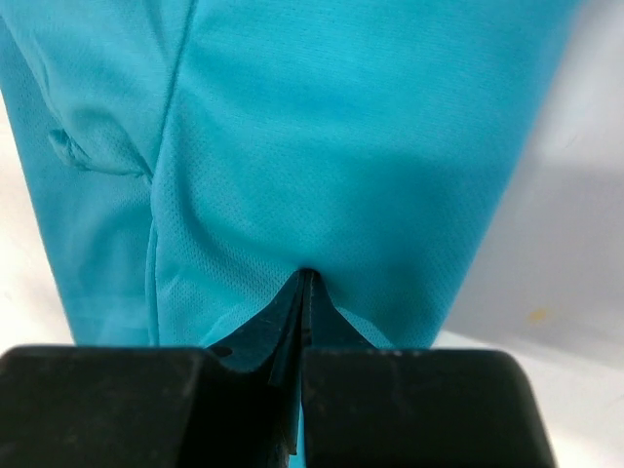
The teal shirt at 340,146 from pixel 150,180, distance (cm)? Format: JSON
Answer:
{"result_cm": 8.1}
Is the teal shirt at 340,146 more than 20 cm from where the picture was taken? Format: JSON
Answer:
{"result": false}
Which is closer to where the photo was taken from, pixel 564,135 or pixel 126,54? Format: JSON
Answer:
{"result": "pixel 564,135"}
